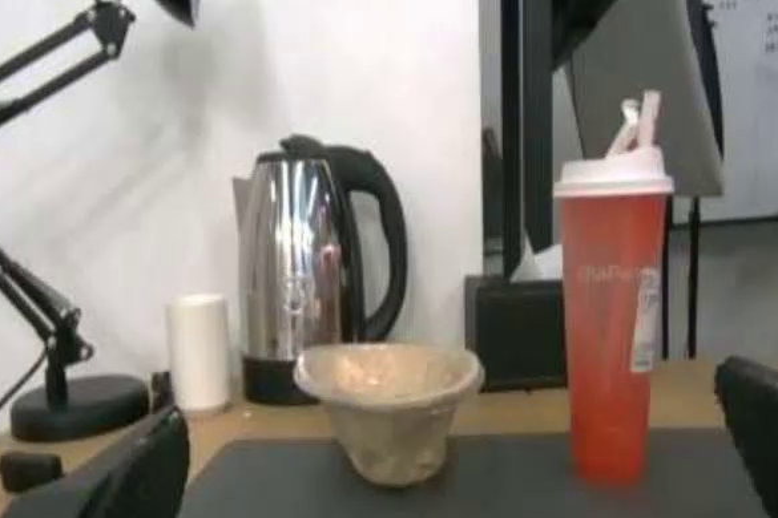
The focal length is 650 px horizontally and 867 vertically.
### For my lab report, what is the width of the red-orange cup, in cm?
6.7 cm.

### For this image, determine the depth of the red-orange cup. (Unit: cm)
46.1 cm.

